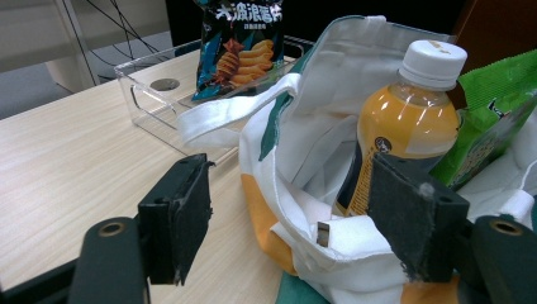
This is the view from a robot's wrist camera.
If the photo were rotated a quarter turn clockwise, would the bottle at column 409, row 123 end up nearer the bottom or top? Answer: bottom
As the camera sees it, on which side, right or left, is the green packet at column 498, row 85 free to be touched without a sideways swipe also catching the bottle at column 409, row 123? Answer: right
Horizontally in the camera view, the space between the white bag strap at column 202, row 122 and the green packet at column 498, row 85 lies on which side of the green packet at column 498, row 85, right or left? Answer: left
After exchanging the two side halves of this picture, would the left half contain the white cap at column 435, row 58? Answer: yes
